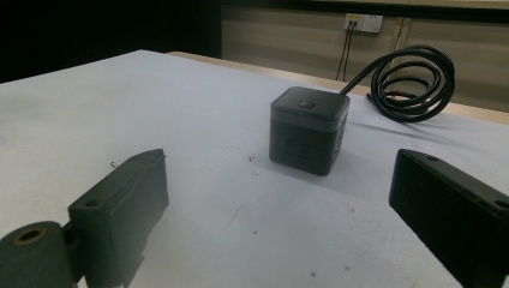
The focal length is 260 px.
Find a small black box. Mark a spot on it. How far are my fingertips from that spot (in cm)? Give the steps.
Where the fingertips would meet: at (274, 158), depth ≈ 11.2 cm
Small black box: at (307, 111), depth ≈ 21.2 cm
Forward = object depth - fingertip depth = 21.2 - 11.2 = 10.0 cm
Right of the fingertips ≈ 3.5 cm
Down from the fingertips ≈ -3.3 cm
Total distance = √(forward² + right² + down²) = √(10.0² + 3.5² + (-3.3)²) = 11.1 cm
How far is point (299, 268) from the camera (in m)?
0.16
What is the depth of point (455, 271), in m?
0.07
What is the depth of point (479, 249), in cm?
5.7
